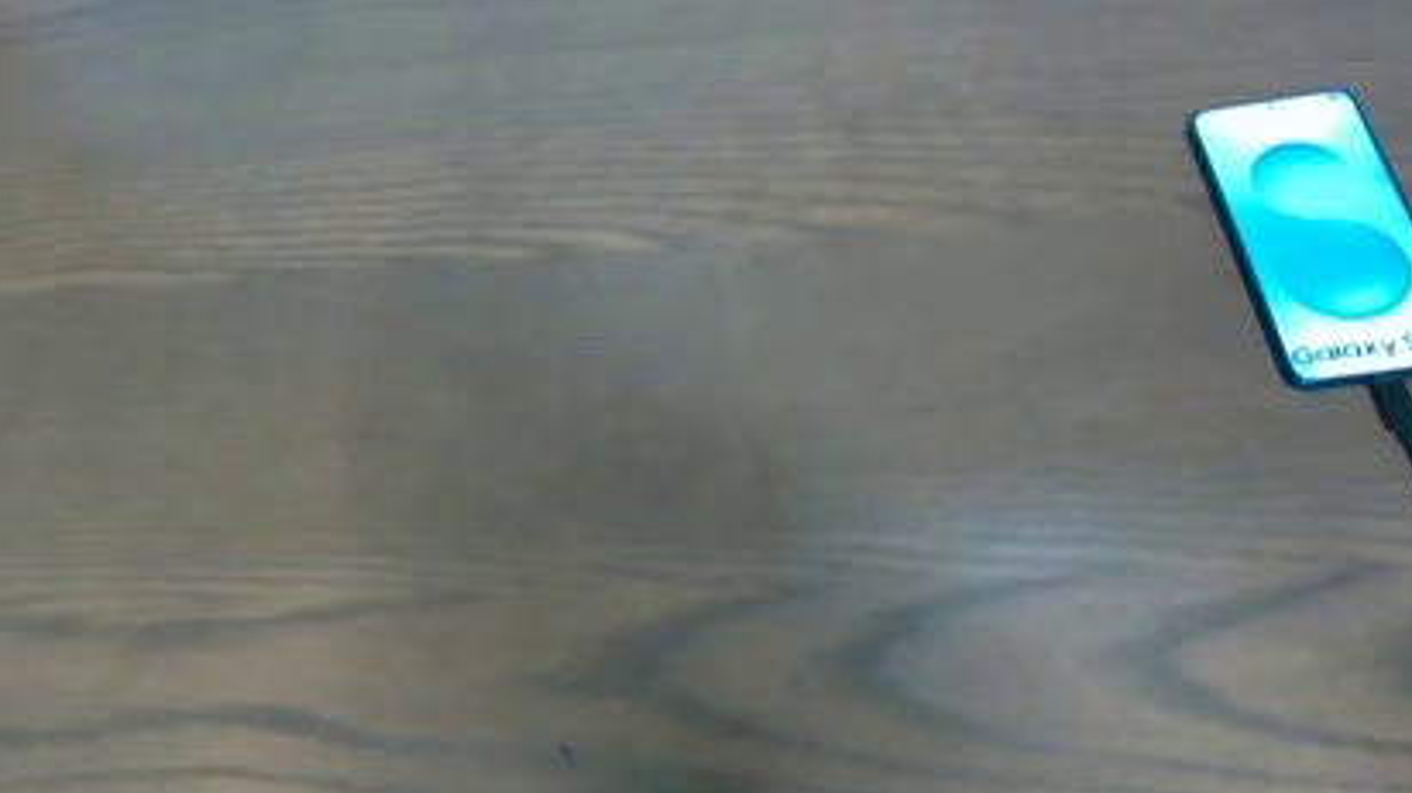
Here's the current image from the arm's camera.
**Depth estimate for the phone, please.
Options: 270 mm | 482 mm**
482 mm

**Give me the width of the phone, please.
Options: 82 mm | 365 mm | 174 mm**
82 mm

